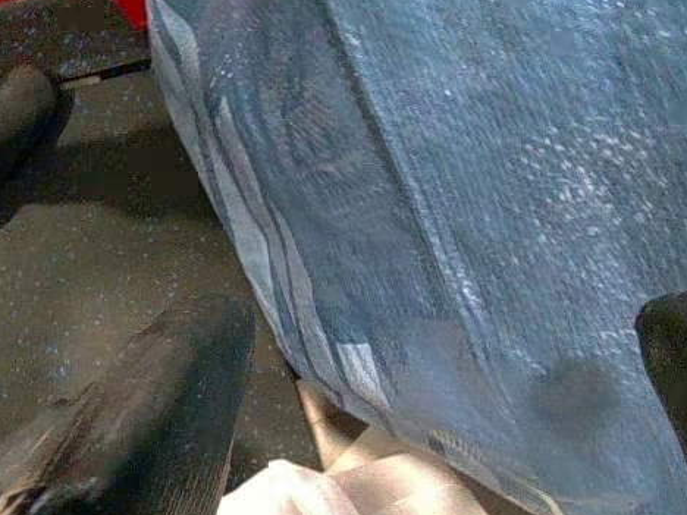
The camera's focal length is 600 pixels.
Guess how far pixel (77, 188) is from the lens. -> 25.3in
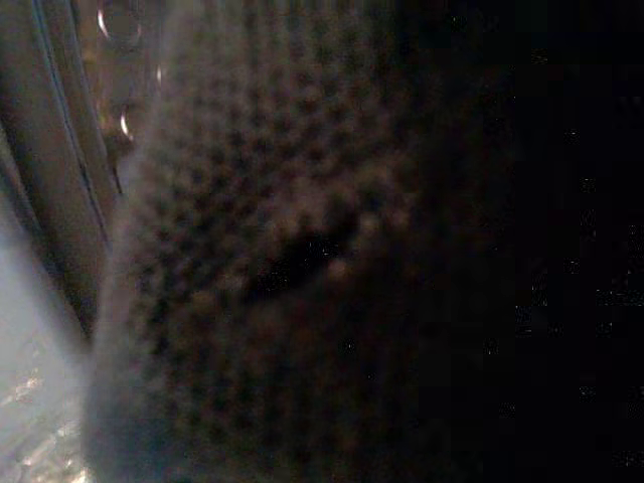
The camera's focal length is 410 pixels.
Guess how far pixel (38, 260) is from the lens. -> 6.7in
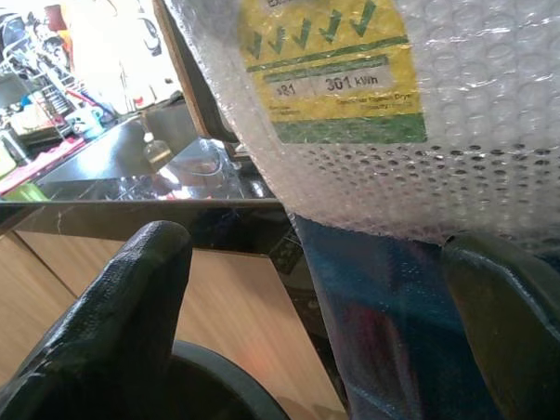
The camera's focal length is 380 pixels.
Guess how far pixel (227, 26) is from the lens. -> 6.3in
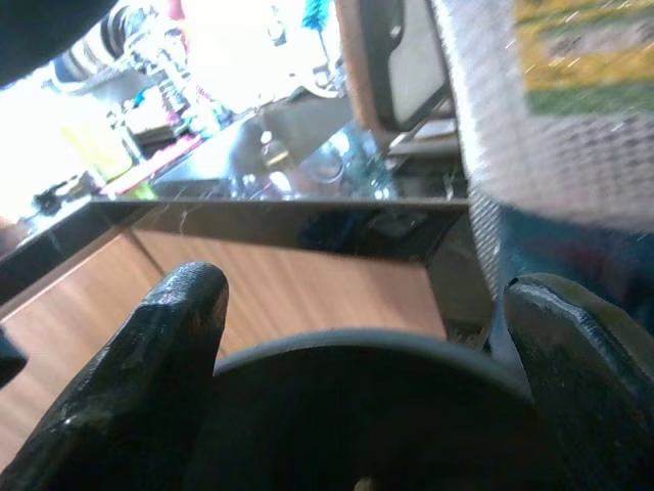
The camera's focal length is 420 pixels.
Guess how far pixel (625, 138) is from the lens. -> 6.1in
